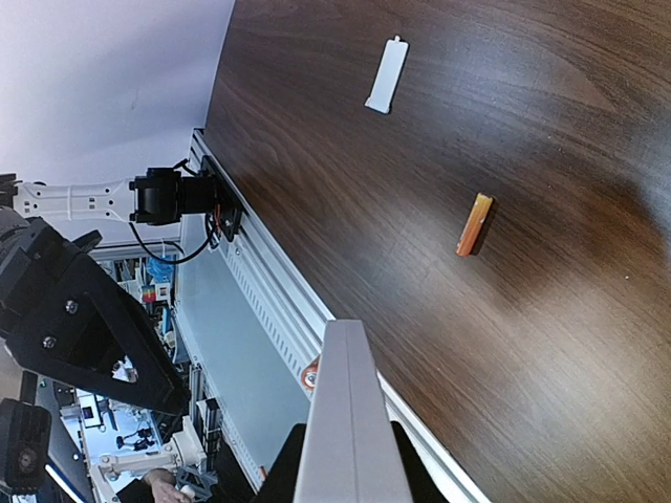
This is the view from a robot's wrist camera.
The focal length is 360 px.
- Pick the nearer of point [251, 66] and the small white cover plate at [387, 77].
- The small white cover plate at [387, 77]
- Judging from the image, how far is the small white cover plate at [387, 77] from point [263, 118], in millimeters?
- 220 millimeters
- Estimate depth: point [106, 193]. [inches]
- 16.9 inches
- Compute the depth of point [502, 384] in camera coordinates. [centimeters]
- 21.4 centimeters
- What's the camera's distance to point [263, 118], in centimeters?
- 43.8 centimeters
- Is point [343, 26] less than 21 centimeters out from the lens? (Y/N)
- N
